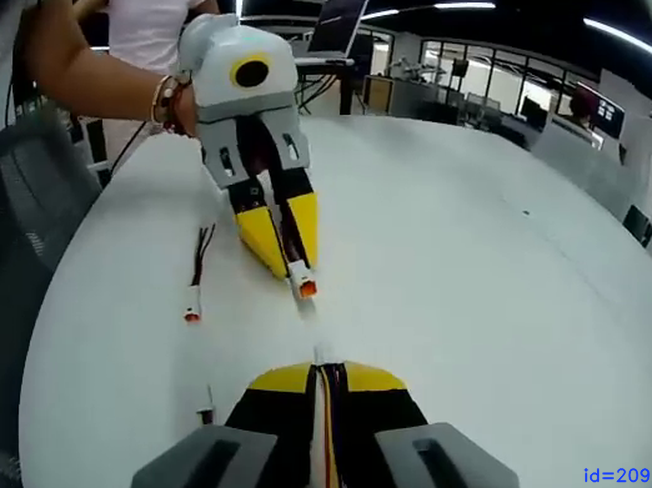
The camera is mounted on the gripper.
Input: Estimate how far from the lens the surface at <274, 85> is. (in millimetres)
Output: 161mm
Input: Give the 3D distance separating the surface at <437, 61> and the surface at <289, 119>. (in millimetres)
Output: 6374mm
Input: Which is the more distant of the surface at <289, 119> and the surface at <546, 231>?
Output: the surface at <546, 231>
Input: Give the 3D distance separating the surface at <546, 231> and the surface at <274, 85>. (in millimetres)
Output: 388mm
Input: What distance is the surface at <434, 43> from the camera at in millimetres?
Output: 4295mm
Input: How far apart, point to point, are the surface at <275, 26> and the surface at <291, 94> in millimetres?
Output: 6171mm
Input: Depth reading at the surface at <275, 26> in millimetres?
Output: 4179mm
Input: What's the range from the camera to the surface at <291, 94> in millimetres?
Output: 177mm
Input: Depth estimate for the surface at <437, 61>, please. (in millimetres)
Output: 4473mm
